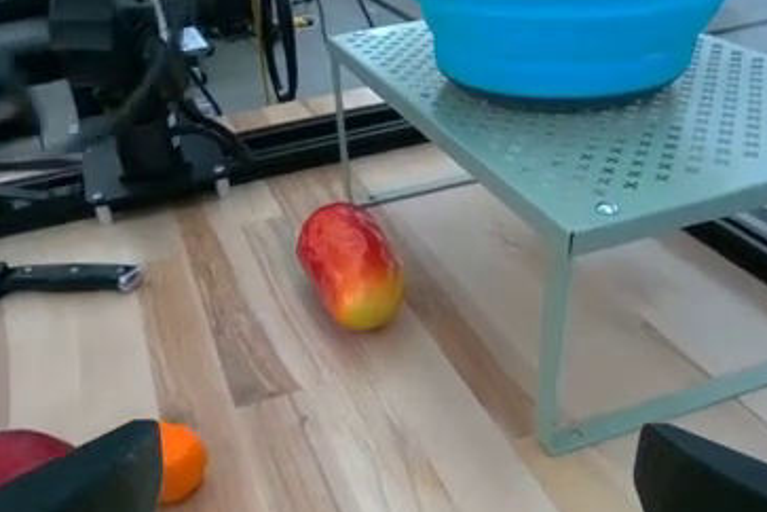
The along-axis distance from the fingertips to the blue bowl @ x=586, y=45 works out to 253 millimeters.
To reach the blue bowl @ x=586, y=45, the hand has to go right.
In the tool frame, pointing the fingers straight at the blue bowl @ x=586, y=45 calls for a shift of 105 millimeters right and 70 millimeters up.
